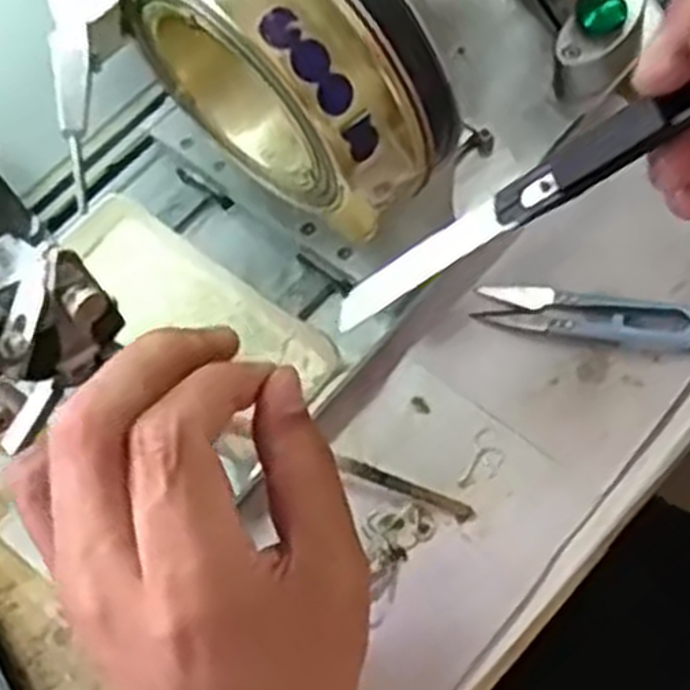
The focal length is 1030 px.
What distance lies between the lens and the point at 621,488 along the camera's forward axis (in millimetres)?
411

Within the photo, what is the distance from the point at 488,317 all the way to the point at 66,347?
0.597 feet

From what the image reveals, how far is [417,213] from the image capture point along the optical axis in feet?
1.387

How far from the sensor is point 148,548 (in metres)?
0.290

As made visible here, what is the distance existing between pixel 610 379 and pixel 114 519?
0.221m

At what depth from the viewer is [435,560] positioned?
406 mm

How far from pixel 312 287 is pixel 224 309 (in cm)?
3.8

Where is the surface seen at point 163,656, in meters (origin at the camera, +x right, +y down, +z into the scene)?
(-0.049, 0.086, 0.296)

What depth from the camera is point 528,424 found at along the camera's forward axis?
1.389 ft

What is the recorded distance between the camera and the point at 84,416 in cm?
29.5

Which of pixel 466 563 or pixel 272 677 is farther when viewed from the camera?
pixel 466 563

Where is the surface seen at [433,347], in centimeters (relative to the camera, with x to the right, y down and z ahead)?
(3.9, 0.1, 44.6)

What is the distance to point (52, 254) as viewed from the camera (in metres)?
0.319

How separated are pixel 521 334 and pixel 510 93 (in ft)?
0.402

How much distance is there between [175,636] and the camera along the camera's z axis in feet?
0.941

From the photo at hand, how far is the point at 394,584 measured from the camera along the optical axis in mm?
404

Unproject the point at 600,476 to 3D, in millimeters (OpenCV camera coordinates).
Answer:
(105, 54, 411)

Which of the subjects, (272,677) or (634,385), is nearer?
(272,677)

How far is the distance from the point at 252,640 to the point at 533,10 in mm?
343
